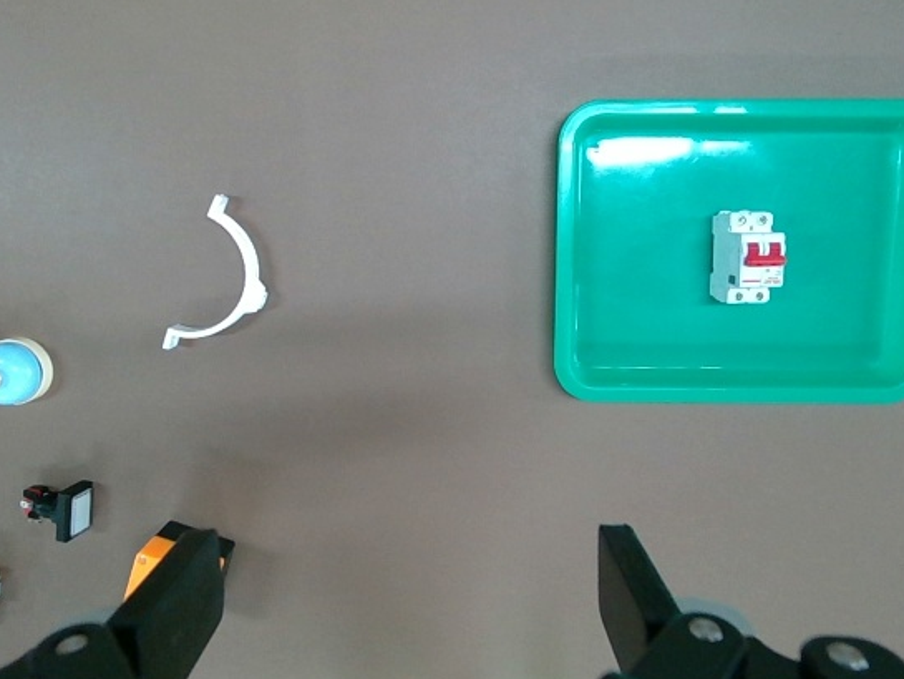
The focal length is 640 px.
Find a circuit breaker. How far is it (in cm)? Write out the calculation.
Location: (748, 248)
Endpoints: (748, 211), (748, 302)
Size in the image = 302 - 211 = 91 px
Real size ~ 7.7 cm
Depth = focal length * real size / size in the image = 640 * 7.7 / 91 = 54.2 cm
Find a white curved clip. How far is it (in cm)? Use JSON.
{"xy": [254, 293], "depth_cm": 58.7}
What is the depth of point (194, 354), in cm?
61.1
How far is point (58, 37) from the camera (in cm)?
57.4
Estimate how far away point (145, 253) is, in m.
0.599
